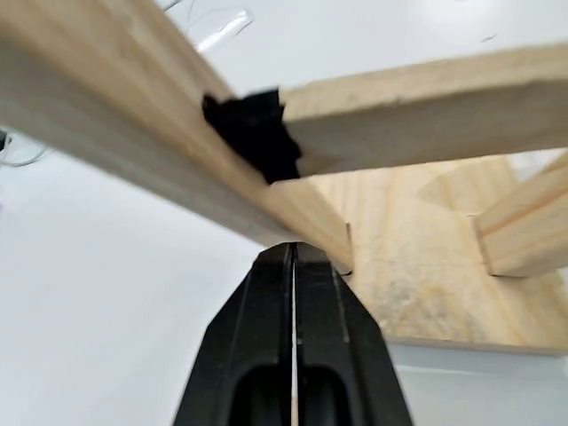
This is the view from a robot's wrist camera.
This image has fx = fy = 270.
- nearest pick (the tilted leg at <133, 116>, the spot at <390, 257>): The tilted leg at <133, 116>
- the spot at <232, 303> → the tilted leg at <133, 116> length: 1.8 inches
- deeper of the spot at <548, 298> and the spot at <232, 303>: The spot at <548, 298>
- range to the spot at <390, 275>: 5.6 inches
- the spot at <459, 153> camera distance: 2.6 inches
- est. distance the spot at <459, 153> to the spot at <390, 257>: 3.5 inches
- the spot at <541, 295> distance to camera: 4.8 inches
- Euclidean distance the spot at <390, 275> to the spot at <541, 295>: 2.6 inches
